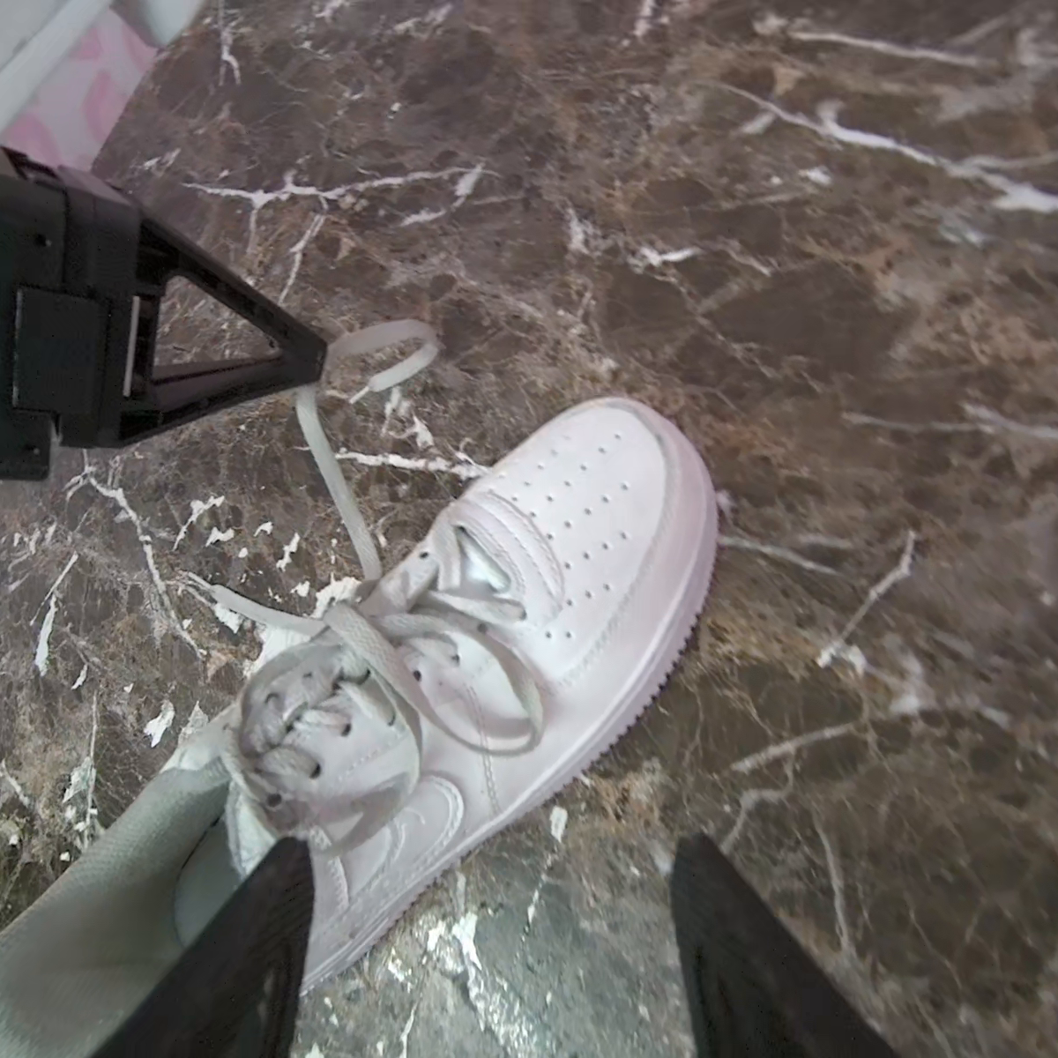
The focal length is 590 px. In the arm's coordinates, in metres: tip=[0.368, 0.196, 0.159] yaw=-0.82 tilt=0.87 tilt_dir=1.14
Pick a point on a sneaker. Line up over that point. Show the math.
Sneaker: at (435, 703)
Where the gripper would land: (644, 794)
Gap right in the image: about -0.053 m
Gap up in the image: about 0.029 m
Image right, in the arm's axes = (cos(yaw), sin(yaw)) = (cos(-0.82), sin(-0.82)) = (0.682, -0.731)
Image up, in the arm's axes = (-sin(yaw), cos(yaw)) = (0.731, 0.682)
Move = gap right * image right + gap up * image up = -0.053 * (0.682, -0.731) + 0.029 * (0.731, 0.682) = (-0.015, 0.059) m
Goal = tip + move = (0.368, 0.196) + (-0.015, 0.059) = (0.353, 0.255) m
Length of the move = sqrt((-0.015)^2 + 0.059^2) = 0.061 m
Lined up already (within 0.02 m)? 0.061 >= 0.02, so no
